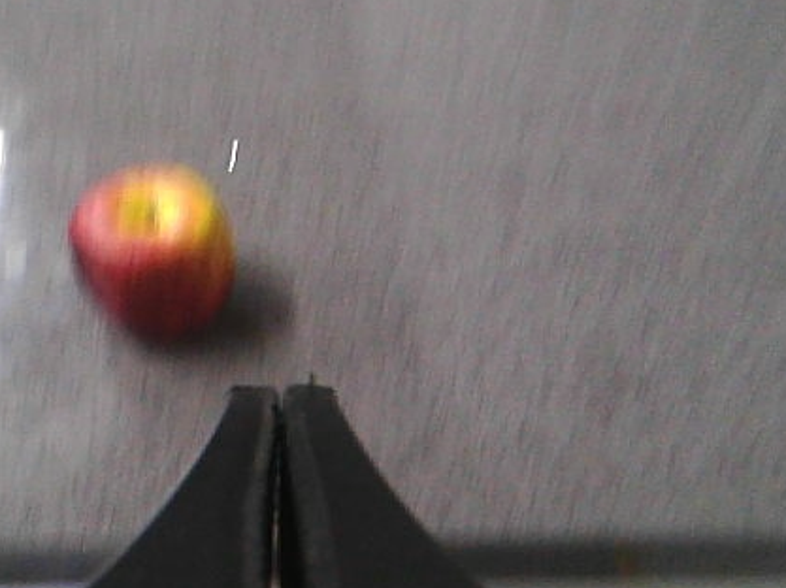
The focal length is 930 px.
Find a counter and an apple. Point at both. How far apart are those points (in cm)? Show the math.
Counter: at (491, 81), depth ~ 59.9 cm
Apple: at (153, 249), depth ~ 39.6 cm
Offset in the image plane ~ 21.4 cm
Depth offset = 59.9 - 39.6 = 20.3 cm
Distance = sqrt(offset in the image plane**2 + depth offset**2) = sqrt(21.4**2 + 20.3**2) = 29.5 cm
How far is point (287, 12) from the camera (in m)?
0.694
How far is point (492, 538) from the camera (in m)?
0.353
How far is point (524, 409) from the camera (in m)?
0.397
